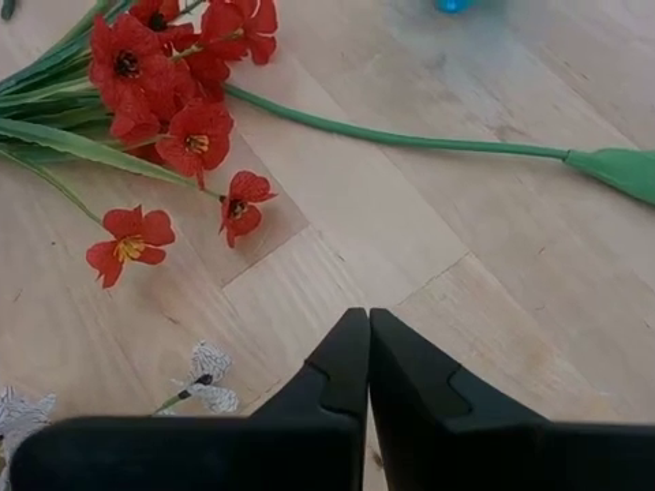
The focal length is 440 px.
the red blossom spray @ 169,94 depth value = 0.18 m
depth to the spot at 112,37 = 0.15 m
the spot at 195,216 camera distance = 0.20 m
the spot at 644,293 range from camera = 0.18 m
